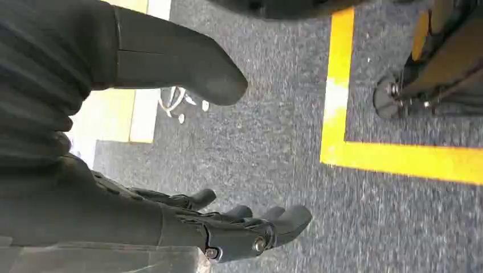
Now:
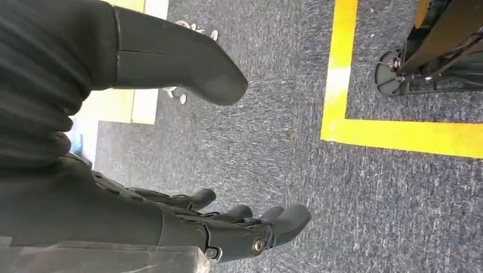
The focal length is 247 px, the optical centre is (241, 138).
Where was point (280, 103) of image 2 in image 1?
[279, 124]
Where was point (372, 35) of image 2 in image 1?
[368, 59]
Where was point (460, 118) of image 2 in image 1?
[460, 143]
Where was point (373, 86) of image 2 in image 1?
[372, 110]
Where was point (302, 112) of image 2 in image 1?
[301, 134]
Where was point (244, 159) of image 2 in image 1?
[243, 180]
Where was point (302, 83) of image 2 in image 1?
[300, 105]
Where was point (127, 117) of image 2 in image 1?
[125, 135]
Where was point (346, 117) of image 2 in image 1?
[345, 140]
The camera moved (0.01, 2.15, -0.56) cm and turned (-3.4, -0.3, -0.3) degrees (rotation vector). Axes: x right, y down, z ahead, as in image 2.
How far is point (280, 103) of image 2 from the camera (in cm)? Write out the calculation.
Same point in image 1: (279, 124)
Lens distortion: small
Corrected for the turn = (279, 124) rotated by (3.4, 0.3, 0.3) degrees = (281, 109)
Parallax in y = 109 - 103 = 6 px, too small to triangulate
Depth ≈ 72.9 cm
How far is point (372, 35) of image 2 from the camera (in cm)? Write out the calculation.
Same point in image 1: (368, 59)
Lens distortion: small
Corrected for the turn = (368, 59) rotated by (3.4, 0.3, 0.3) degrees = (373, 43)
Parallax in y = 43 - 35 = 8 px, too small to triangulate
Depth ≈ 55.0 cm
